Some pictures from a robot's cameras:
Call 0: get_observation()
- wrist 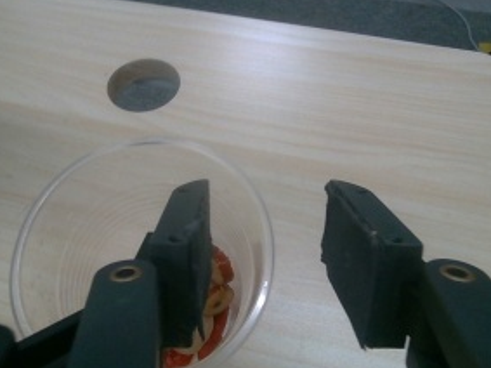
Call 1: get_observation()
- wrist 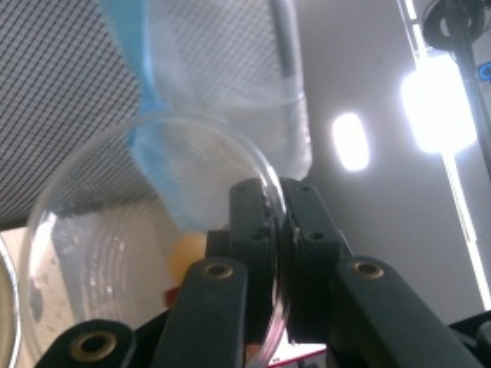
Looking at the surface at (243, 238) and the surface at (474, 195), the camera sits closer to the surface at (243, 238).
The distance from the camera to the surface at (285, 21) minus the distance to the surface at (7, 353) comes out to 4 cm.
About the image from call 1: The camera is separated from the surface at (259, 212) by 9 cm.
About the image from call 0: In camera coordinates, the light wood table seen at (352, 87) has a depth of 26 cm.
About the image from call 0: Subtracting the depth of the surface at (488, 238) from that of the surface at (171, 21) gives 8 cm.
